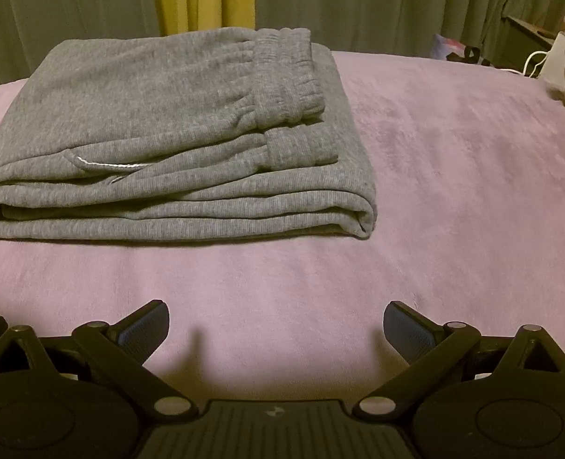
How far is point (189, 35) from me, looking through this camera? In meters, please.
Roughly 0.302 m.
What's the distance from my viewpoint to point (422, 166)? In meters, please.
Approximately 0.312 m.
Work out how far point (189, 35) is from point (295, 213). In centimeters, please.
About 21.9 cm, straight-line.
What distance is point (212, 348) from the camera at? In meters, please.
I'd estimate 0.199 m.
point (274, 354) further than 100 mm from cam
Yep.
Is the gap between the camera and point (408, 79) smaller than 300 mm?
Nope.
